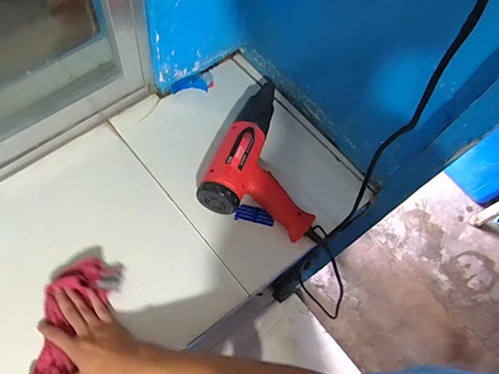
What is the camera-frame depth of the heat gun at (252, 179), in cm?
64.1
